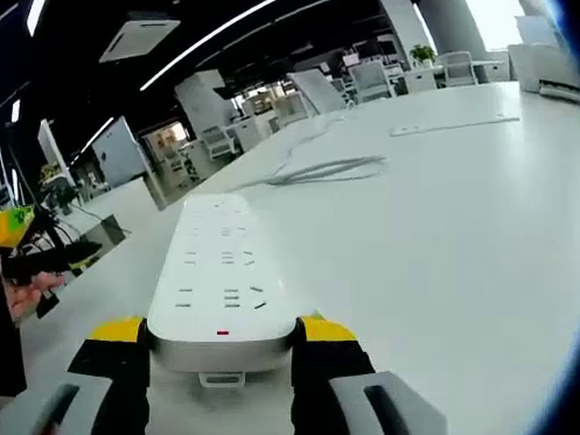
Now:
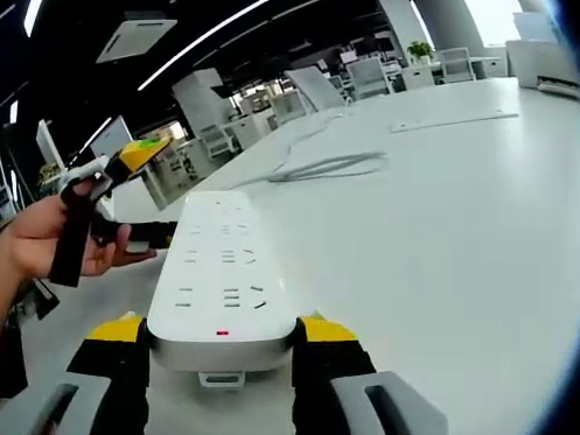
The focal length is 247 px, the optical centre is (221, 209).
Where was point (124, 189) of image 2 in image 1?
[124, 189]
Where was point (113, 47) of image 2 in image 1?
[116, 47]
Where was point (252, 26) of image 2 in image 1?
[255, 28]
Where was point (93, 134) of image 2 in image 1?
[95, 134]
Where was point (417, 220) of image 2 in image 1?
[416, 224]
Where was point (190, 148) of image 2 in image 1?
[191, 149]
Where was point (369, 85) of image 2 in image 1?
[371, 88]
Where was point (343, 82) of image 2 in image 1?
[345, 85]
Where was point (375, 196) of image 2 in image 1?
[375, 199]
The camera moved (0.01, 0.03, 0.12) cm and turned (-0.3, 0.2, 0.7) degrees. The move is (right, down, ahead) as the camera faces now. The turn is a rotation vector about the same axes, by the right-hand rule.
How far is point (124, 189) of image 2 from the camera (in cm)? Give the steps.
In image 1: (124, 189)
Lens distortion: small
Without the rotation = (124, 189) rotated by (0.3, -0.2, -0.7) degrees = (123, 189)
Shift in x = 123 - 124 = -1 px, too small to triangulate
Estimated depth ≈ 190.1 cm
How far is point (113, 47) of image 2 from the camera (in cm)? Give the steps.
In image 1: (116, 47)
Lens distortion: too large to triangulate
Estimated depth ≈ 252.0 cm
